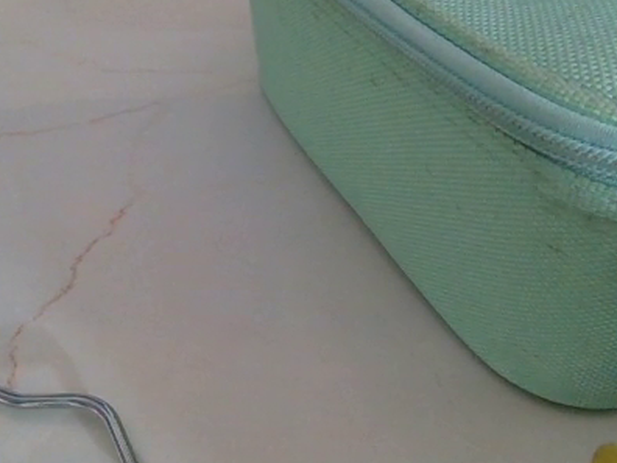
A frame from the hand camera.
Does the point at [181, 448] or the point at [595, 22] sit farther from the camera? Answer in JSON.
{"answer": "point at [181, 448]"}
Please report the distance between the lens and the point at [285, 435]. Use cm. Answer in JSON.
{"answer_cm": 16.8}
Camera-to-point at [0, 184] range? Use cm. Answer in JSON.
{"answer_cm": 24.9}
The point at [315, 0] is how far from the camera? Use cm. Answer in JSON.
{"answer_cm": 18.7}
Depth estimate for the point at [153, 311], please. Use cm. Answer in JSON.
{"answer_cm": 20.0}
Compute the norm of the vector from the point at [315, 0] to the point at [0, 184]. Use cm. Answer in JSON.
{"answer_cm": 15.4}
